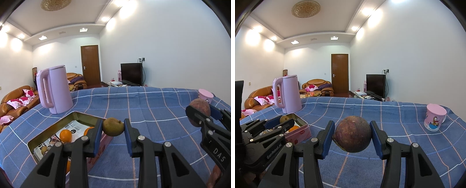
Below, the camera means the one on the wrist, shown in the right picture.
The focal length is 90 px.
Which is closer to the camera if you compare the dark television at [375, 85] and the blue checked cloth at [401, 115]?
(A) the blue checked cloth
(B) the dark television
A

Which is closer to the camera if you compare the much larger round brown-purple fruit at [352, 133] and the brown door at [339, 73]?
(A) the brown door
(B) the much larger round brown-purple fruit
B

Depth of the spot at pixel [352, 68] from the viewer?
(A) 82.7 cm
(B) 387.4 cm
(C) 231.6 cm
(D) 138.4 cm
B

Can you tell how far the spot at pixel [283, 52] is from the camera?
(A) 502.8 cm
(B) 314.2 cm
B

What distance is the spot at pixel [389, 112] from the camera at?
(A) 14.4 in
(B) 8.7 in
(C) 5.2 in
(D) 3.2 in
A

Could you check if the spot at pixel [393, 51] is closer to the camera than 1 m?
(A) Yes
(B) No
B

